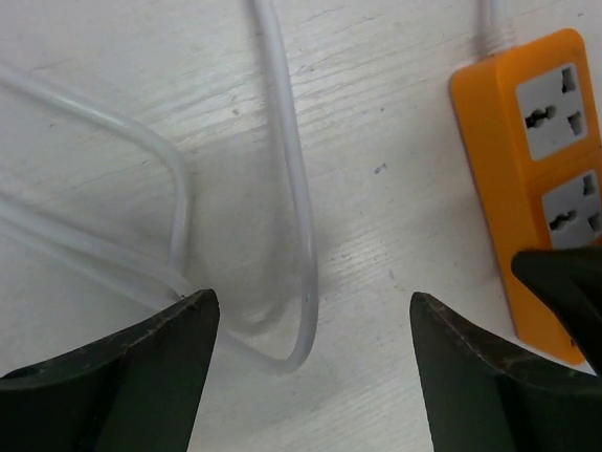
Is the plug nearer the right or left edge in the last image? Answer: right
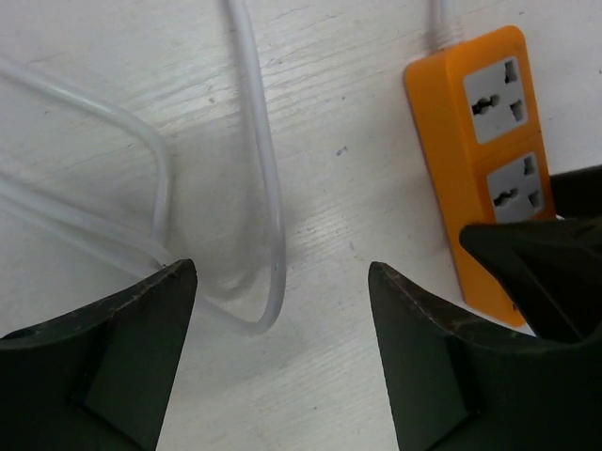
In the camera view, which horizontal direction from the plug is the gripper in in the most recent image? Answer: left
